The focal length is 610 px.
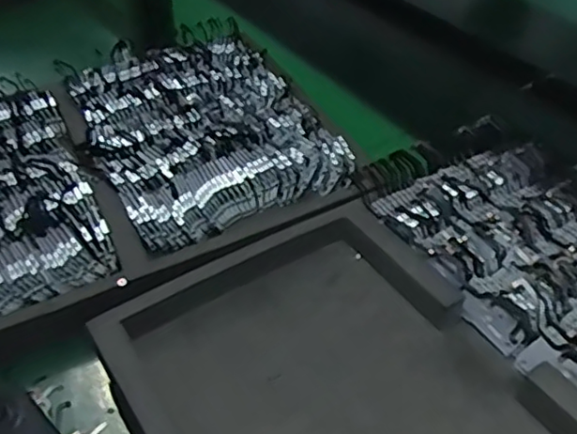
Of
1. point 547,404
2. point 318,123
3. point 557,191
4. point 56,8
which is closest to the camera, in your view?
point 547,404

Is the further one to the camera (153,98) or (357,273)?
(153,98)

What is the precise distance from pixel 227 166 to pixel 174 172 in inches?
1.78

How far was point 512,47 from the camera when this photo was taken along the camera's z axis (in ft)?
3.698

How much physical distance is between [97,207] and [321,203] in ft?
0.594

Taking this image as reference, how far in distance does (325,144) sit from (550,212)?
0.186 m

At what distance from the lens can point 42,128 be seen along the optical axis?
0.552 meters

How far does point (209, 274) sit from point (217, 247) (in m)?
0.036

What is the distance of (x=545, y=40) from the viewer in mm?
1081

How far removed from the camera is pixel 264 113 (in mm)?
574

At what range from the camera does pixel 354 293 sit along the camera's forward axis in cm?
45.3

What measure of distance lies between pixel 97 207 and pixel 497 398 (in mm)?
323

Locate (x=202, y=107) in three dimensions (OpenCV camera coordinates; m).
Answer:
(-0.082, -0.104, 0.572)

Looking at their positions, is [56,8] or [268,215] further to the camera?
[56,8]

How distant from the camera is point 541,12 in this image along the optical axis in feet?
3.469

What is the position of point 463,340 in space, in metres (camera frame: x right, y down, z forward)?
(0.118, 0.083, 0.426)

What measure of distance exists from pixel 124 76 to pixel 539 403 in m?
0.474

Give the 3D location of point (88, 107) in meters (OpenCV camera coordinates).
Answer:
(-0.191, -0.104, 0.570)

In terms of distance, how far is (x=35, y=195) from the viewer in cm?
48.8

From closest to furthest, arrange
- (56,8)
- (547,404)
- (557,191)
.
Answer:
1. (547,404)
2. (557,191)
3. (56,8)

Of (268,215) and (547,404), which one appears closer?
(547,404)

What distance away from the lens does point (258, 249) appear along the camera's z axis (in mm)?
450

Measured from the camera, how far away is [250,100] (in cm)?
58.5
